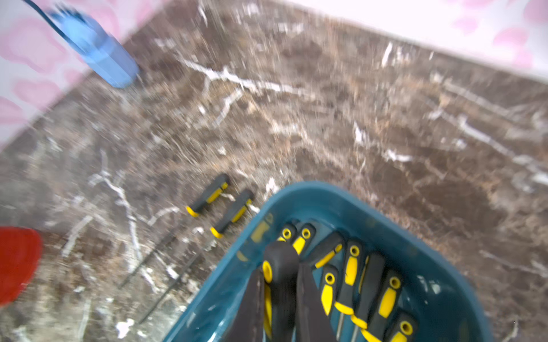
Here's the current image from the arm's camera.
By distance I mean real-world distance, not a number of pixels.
The straight-line distance between the point at <483, 49> and the point at <340, 118> is 0.230 metres.
Straight-line distance, the point at <101, 177> to the point at <171, 36>: 0.287 metres.
Along the camera's viewing axis, the point at <101, 177> is 0.288 metres out.
Of the point at <340, 118> and the point at <106, 35>, the shallower in depth is the point at <340, 118>.
